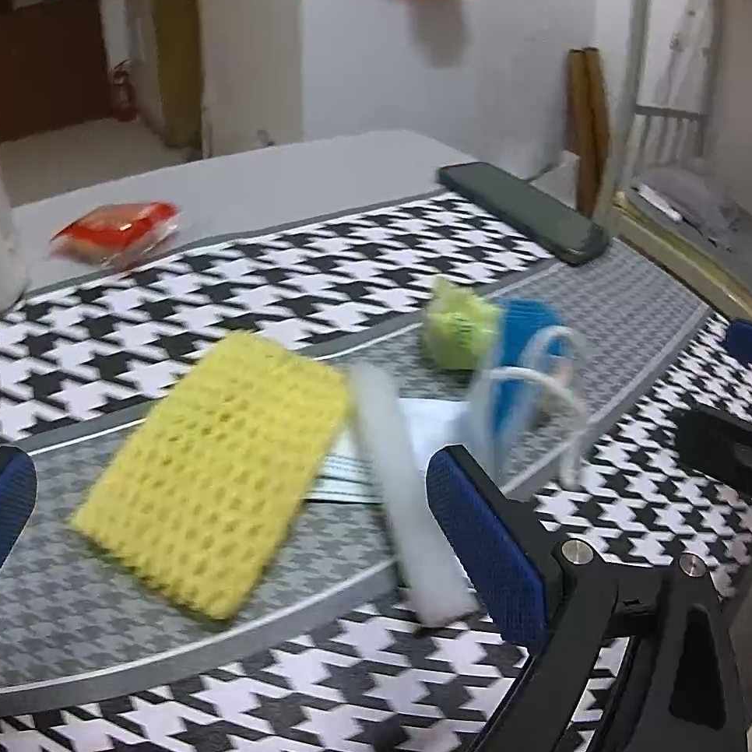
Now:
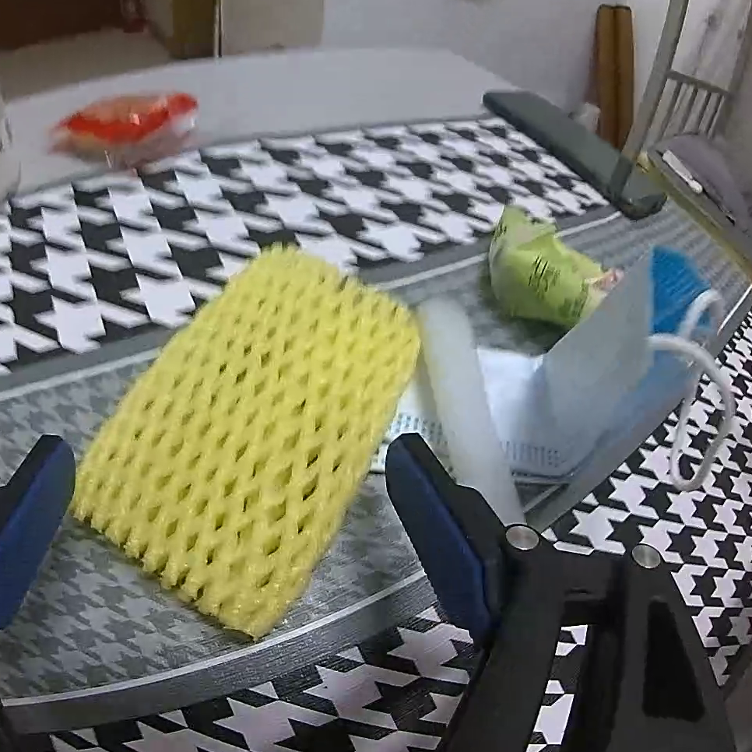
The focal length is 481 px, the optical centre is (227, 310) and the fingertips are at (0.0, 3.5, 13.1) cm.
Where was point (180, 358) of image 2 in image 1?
[160, 420]
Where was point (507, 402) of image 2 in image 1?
[429, 439]
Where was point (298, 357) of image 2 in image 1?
[249, 415]
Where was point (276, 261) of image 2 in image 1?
[234, 343]
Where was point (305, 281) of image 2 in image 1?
[255, 358]
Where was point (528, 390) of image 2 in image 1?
[450, 428]
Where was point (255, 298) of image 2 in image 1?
[217, 373]
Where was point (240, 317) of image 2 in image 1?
[204, 388]
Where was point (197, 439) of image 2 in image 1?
[172, 478]
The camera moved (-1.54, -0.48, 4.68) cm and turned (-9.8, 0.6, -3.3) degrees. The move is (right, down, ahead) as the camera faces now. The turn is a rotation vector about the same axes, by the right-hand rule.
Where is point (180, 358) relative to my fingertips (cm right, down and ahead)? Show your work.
In image 1: (160, 420)
Lens distortion: too large to triangulate
Depth by eye ≈ 14.0 cm
Right of the camera = (x - centre x) × depth / focal length = (180 - 227) × 14.0 / 481 = -1.4 cm
Down from the camera = (y - centre y) × depth / focal length = (358 - 310) × 14.0 / 481 = 1.4 cm
From the fingertips = (right, down, depth) - fingertips = (-1.4, 1.4, 14.0) - (0.0, 3.5, 13.1) = (-1.4, -2.1, 0.9) cm
Between the fingers? maybe
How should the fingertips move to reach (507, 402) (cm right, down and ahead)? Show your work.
In image 1: (429, 439)
Lens distortion: too large to triangulate
Depth by eye ≈ 14.2 cm
Right of the camera ≈ 9.5 cm
Down from the camera ≈ 3.1 cm
From the fingertips = (right, down, depth) - fingertips = (9.5, 3.1, 14.2) - (0.0, 3.5, 13.1) = (9.5, -0.4, 1.1) cm
Between the fingers? no
